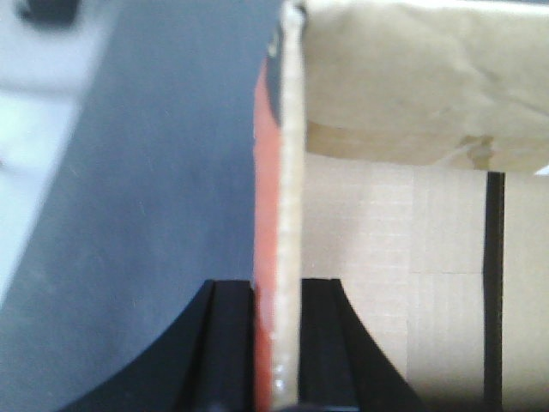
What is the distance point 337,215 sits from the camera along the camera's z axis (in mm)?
275

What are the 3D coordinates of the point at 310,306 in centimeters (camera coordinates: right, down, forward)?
(1.0, 2.5, 8.9)

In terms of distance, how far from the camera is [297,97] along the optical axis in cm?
9.0

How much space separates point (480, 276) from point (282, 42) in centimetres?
24.6

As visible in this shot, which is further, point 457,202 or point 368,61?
point 457,202

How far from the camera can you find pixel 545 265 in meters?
0.28

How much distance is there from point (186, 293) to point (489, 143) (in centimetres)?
29.0

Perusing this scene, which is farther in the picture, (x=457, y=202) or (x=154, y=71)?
(x=154, y=71)

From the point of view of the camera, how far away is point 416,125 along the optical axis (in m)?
0.18

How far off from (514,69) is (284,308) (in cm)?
10.5

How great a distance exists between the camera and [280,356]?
0.07 metres

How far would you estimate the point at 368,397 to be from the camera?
0.07m

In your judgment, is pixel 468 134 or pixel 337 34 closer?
pixel 337 34

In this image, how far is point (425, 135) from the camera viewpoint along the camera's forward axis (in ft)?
0.62

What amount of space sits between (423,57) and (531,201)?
20.1cm

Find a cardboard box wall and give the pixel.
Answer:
[291,172]

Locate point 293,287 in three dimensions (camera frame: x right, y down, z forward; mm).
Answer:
(5, 18, 78)

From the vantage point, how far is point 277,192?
8.6cm
